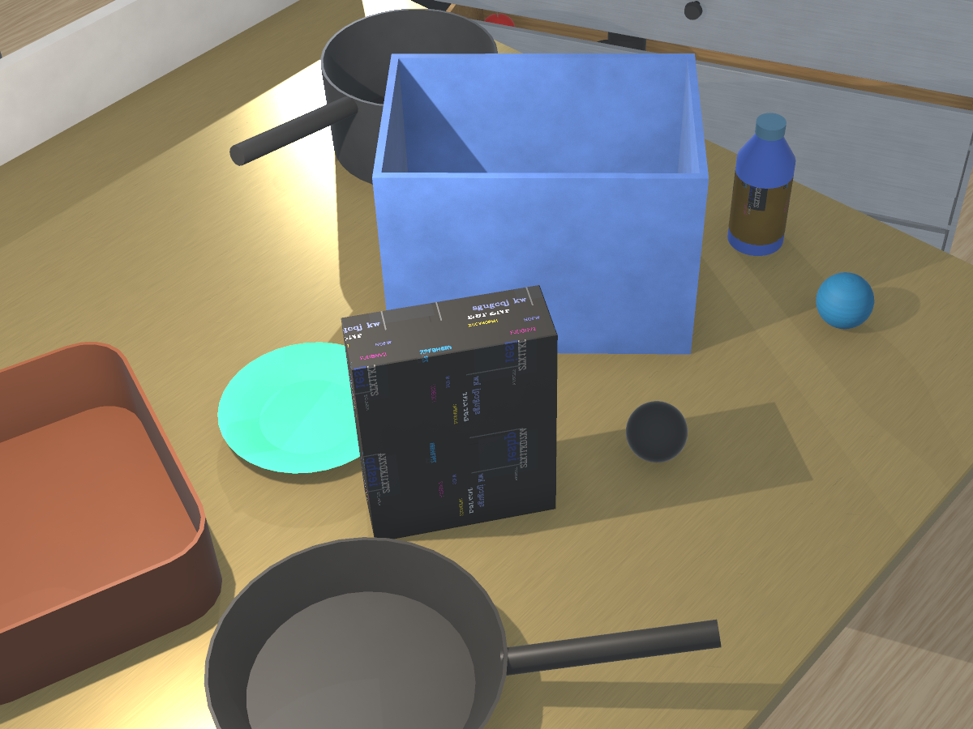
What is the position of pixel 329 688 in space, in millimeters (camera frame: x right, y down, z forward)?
(-127, 263, 1157)

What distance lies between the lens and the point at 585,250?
4.364ft

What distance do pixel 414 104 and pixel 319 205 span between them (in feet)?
0.69

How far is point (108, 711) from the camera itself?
1152 mm

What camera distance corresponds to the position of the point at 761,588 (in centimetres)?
121.9

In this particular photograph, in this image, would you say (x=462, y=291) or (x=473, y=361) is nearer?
(x=473, y=361)

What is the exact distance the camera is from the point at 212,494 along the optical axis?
1310 millimetres

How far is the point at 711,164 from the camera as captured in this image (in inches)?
64.43

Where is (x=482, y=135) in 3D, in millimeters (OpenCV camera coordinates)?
(-5, -237, 1477)

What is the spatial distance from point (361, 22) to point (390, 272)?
438 mm

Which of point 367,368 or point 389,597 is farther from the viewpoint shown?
point 389,597

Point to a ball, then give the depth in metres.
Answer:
(657, 432), 1.283 metres

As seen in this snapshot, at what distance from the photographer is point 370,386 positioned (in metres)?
1.13

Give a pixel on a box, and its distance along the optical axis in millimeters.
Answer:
(455,411), 1168 millimeters

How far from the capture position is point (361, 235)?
1.56m

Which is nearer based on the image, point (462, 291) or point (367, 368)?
point (367, 368)

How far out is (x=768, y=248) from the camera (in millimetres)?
1517

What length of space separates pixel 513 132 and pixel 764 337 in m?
0.33

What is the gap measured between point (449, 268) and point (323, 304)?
19.3 cm
